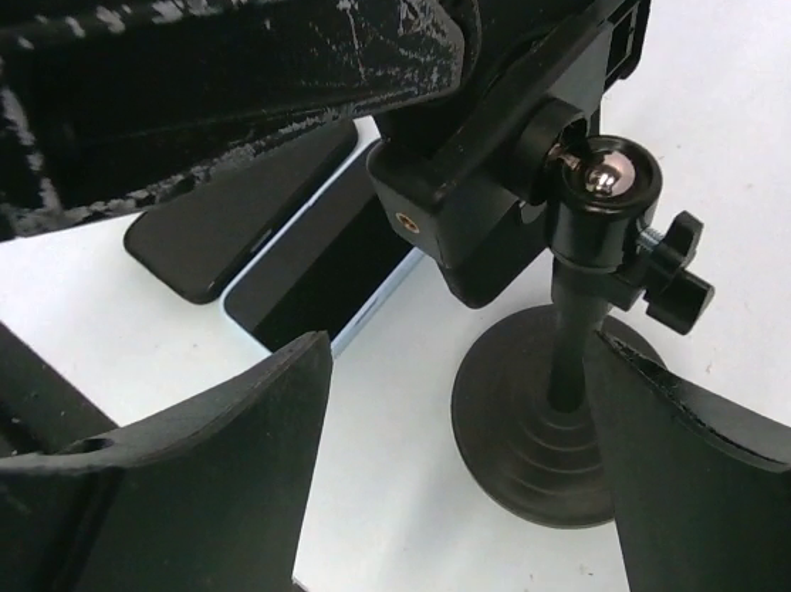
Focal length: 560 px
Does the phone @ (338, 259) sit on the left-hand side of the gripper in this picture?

yes

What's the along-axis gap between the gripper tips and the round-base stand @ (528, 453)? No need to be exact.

30mm

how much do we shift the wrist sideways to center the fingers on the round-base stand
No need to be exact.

36mm to the right

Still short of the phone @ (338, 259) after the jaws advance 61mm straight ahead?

yes

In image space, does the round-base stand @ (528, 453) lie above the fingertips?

no

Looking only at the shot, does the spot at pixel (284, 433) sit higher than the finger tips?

no

